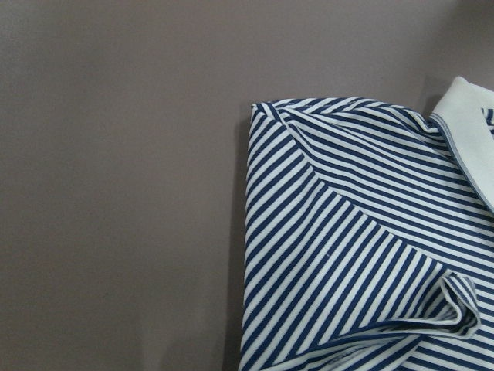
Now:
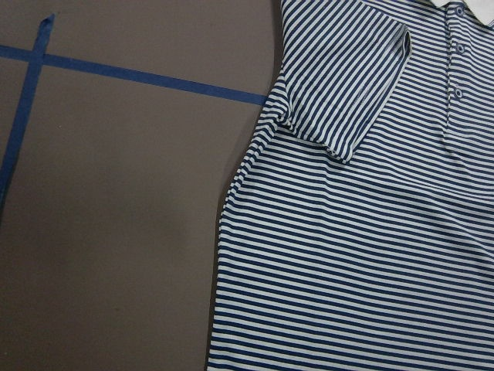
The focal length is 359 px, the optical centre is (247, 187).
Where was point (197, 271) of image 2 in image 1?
out of view
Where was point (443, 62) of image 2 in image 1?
out of view
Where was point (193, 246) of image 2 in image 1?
out of view
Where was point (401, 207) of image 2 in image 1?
out of view
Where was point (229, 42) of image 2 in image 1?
[135, 336]
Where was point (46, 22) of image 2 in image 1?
out of view
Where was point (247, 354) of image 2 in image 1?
out of view
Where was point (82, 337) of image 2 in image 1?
out of view
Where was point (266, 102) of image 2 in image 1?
out of view
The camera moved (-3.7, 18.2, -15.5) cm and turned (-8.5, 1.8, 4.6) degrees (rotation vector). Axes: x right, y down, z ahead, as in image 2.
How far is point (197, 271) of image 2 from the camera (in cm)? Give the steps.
Match in image 1: out of view, so can't triangulate
Estimated depth ~ 28.4 cm
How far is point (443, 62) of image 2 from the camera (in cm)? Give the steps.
Match in image 1: out of view, so can't triangulate
Estimated depth ~ 37.3 cm
